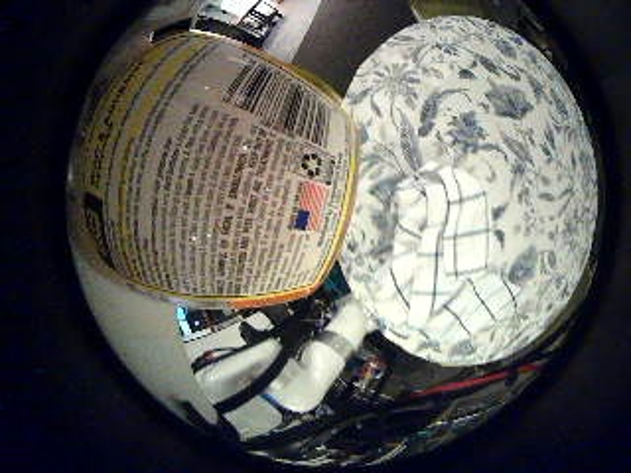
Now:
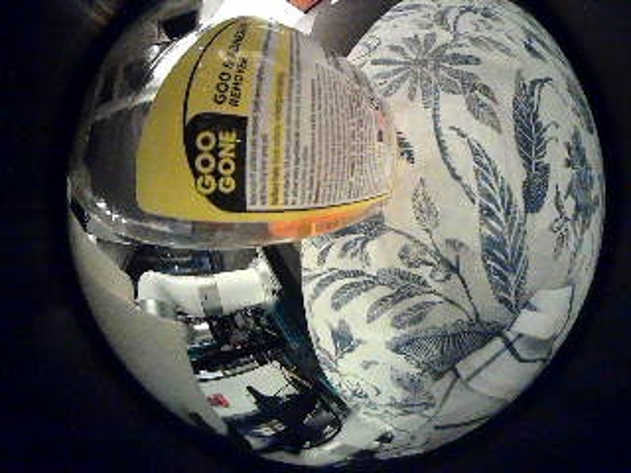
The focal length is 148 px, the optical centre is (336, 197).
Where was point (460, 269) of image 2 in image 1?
[393, 152]
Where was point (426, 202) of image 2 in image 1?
[383, 130]
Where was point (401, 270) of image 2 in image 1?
[373, 154]
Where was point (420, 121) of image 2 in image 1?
[386, 104]
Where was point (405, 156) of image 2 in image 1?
[378, 115]
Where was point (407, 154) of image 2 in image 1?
[379, 115]
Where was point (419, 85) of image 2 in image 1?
[390, 89]
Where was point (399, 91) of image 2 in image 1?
[381, 90]
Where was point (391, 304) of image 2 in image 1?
[369, 168]
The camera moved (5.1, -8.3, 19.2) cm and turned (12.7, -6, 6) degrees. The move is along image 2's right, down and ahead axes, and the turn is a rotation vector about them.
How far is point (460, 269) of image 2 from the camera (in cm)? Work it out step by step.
In image 1: (393, 152)
Lens distortion: too large to triangulate
Depth by eye ≈ 6.9 cm
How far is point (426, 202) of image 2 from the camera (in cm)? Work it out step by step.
In image 1: (383, 130)
Lens distortion: too large to triangulate
Depth by eye ≈ 8.8 cm
